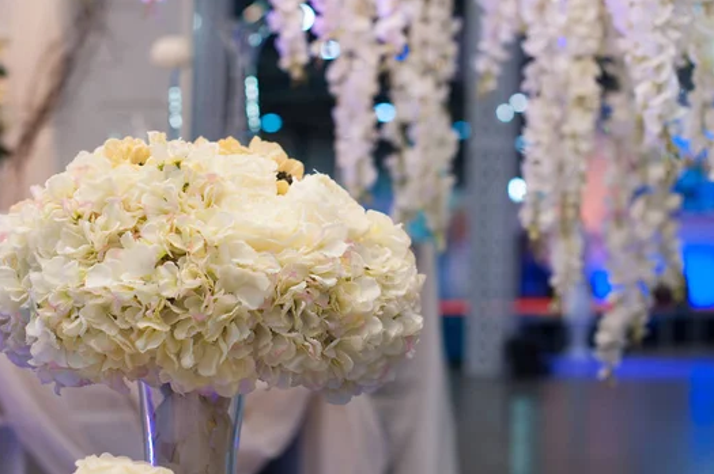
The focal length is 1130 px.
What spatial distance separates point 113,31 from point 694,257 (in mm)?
8219

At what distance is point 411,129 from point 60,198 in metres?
2.01

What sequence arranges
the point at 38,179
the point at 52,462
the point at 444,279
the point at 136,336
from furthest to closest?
the point at 444,279, the point at 38,179, the point at 52,462, the point at 136,336

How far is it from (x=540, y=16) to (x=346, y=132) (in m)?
0.69

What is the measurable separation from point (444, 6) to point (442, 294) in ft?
25.9

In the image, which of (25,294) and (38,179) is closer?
(25,294)

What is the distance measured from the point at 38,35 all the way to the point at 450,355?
6406mm

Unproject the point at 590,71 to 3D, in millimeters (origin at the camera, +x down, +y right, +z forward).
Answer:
(-357, 503, 2446)

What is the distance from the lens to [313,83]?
9761 millimetres

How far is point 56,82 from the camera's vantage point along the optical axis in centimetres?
435

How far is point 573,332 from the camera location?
10037 millimetres

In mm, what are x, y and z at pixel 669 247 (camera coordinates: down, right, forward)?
(25, 714, 2597)

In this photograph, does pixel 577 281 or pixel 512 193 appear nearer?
pixel 577 281

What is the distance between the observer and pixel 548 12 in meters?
2.47

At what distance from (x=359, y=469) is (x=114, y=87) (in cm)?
224

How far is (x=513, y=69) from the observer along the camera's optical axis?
941 centimetres

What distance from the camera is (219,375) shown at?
3.66ft

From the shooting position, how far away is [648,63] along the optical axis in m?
2.02

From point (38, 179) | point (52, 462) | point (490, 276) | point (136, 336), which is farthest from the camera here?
point (490, 276)

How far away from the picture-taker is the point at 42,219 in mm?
1135

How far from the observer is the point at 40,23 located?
4288 mm

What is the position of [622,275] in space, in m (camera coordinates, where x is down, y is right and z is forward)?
(0.09, 0.61, 2.64)

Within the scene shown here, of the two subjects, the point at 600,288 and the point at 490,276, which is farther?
the point at 600,288
